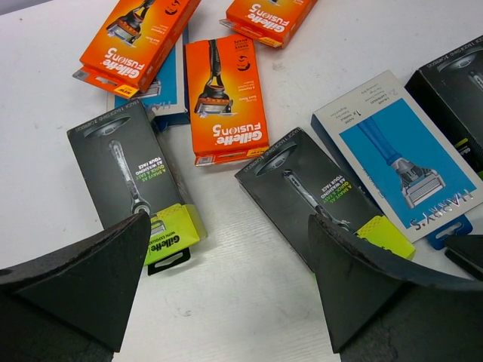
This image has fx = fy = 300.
For alignment with the orange razor pack at <270, 22>, what lateral step should the arm take? No need to be exact.
Right: 43mm

What is the forward (approach-axis) distance from the jaw tips to the orange razor pack at <270, 22>? No need to be exact.
364mm

How big is the gap between the gripper tips and the black-and-lime pack at <131, 177>? No need to be exact.
221mm

